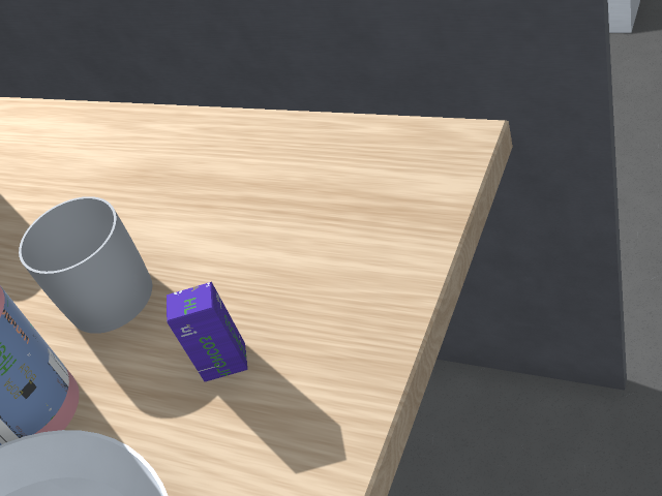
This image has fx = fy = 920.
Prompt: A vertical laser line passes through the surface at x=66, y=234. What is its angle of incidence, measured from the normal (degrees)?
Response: 89

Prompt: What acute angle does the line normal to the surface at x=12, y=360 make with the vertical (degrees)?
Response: 90

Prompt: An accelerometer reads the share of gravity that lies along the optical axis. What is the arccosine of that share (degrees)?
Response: 45

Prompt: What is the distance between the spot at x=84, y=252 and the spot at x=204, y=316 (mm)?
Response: 167

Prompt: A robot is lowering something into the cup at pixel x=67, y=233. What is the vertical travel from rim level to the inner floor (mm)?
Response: 63

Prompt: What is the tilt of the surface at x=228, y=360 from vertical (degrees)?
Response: 0

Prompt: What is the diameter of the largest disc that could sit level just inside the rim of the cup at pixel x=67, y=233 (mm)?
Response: 66

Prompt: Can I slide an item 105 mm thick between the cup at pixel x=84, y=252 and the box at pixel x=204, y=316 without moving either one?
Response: no

